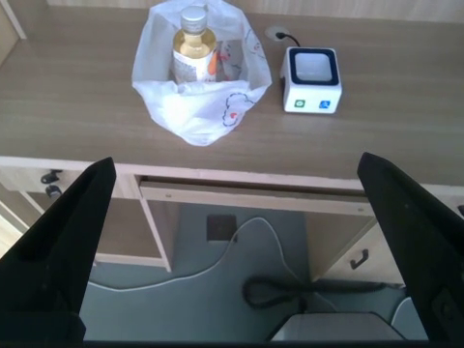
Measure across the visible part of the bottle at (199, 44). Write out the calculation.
Actual size ≈ 6.5 cm
Opposite edges: (173, 44), (215, 44)
Apparent size = 215 - 173 = 42 px
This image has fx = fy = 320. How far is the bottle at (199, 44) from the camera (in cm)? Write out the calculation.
Distance = focal length * actual size / apparent size = 320 * 6.5 / 42 = 49.5 cm
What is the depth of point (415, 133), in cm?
58.0
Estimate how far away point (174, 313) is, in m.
1.088
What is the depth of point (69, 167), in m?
0.561
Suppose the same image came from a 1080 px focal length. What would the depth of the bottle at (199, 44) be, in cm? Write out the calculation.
Distance = focal length * actual size / apparent size = 1080 * 6.5 / 42 = 167.1 cm
